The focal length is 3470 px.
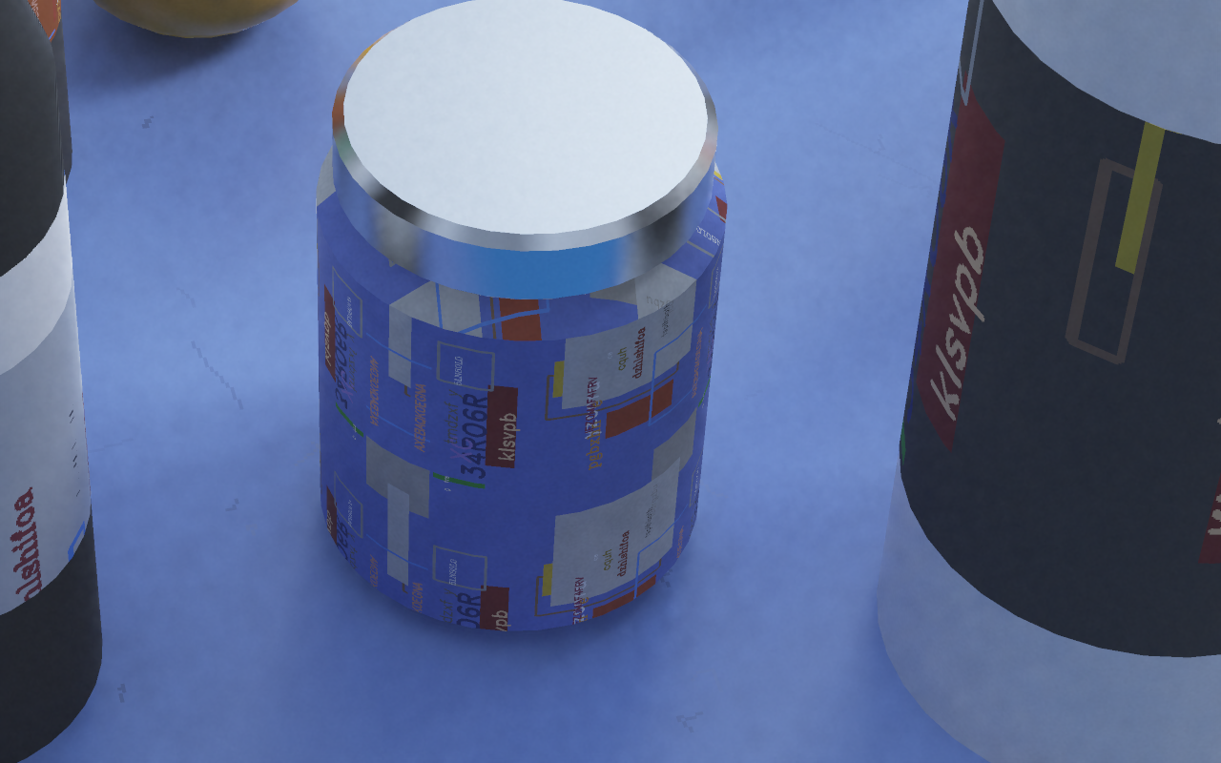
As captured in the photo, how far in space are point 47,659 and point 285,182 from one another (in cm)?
15.6

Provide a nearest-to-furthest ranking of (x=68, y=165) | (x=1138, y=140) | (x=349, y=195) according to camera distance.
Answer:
1. (x=1138, y=140)
2. (x=349, y=195)
3. (x=68, y=165)

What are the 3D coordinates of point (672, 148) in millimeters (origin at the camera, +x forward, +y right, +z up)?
(592, 11, 40)

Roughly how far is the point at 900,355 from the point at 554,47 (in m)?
0.128

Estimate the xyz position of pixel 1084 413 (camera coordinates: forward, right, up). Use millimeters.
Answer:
(563, 77, -5)

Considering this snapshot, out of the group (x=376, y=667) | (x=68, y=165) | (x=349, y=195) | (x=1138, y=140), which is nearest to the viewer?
(x=1138, y=140)

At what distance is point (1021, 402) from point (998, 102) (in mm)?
55

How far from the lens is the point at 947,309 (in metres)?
0.582

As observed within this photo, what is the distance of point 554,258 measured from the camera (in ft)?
1.892

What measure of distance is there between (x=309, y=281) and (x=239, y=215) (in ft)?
0.082

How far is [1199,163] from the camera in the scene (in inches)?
20.46

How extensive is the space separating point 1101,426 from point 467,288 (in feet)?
0.354

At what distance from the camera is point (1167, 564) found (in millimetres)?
580

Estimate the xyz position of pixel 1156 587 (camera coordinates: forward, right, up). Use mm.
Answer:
(584, 92, -35)

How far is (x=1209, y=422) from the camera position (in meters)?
0.556

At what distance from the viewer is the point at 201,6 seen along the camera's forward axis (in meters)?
0.735

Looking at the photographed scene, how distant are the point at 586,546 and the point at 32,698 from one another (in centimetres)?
10.2

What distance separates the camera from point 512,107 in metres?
0.597

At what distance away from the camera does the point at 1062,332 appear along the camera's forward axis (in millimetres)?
555

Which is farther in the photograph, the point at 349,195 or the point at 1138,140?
the point at 349,195

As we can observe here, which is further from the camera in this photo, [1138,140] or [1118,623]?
[1118,623]

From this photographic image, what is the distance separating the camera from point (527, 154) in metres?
0.589
